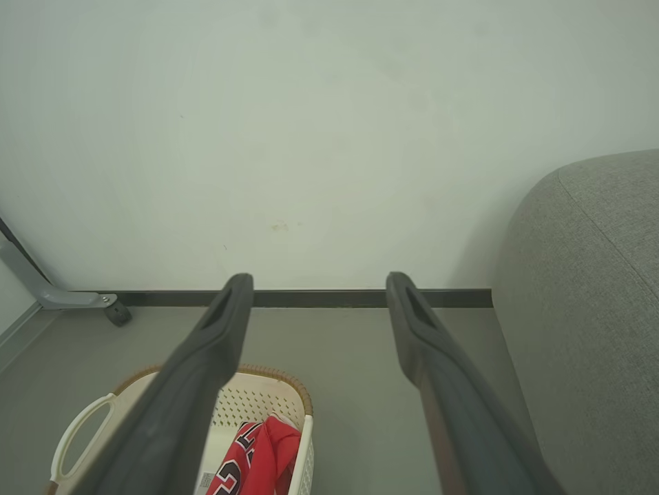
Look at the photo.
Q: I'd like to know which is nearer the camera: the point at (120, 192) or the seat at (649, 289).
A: the seat at (649, 289)
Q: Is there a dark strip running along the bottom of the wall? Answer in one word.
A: Yes
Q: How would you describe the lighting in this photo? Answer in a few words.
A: Fairly dim and soft
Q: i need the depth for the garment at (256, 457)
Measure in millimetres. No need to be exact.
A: 409 mm
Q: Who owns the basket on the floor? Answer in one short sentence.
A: I can't tell from the photo who owns it.
